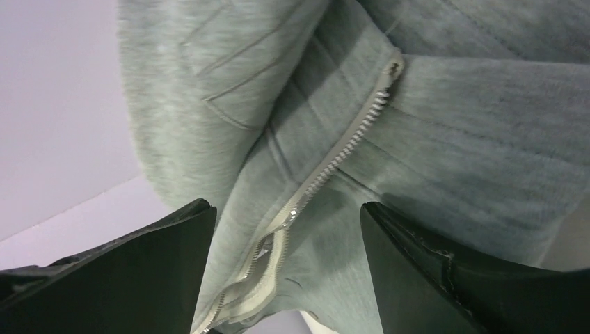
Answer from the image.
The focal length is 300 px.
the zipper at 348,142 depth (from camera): 0.132m
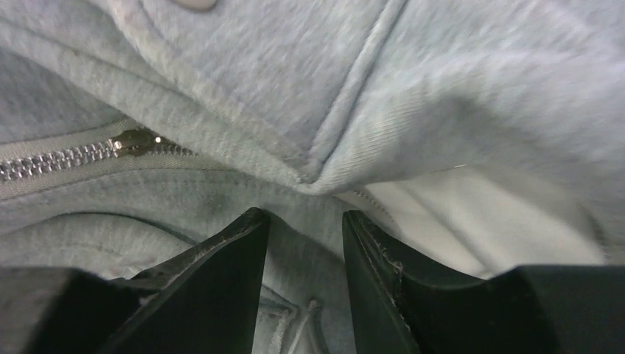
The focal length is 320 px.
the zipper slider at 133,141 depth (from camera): 0.120m
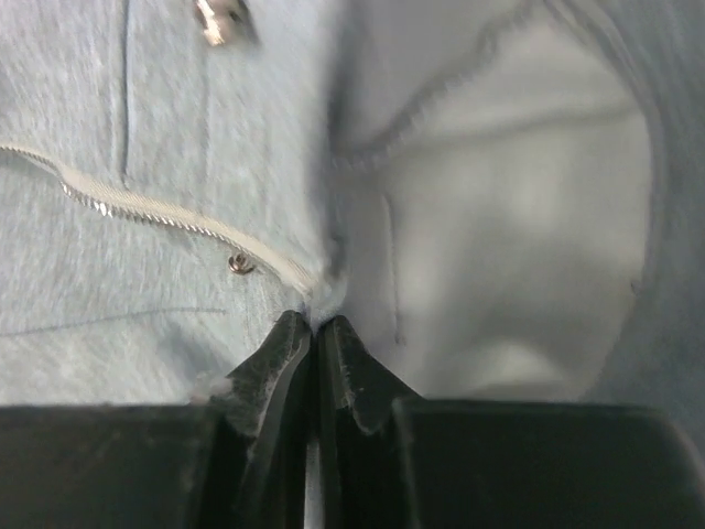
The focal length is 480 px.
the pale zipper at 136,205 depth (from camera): 0.188m
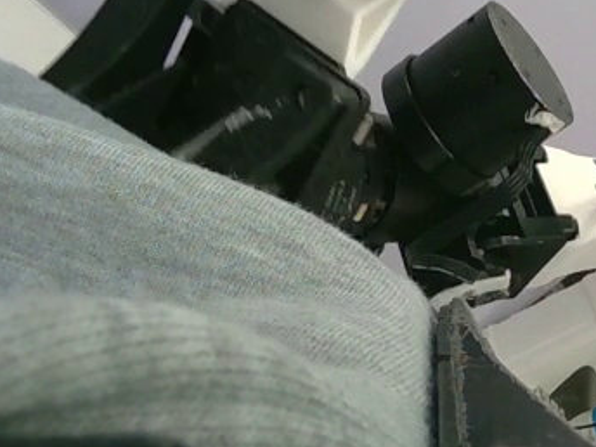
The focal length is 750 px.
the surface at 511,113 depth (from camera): 0.267m
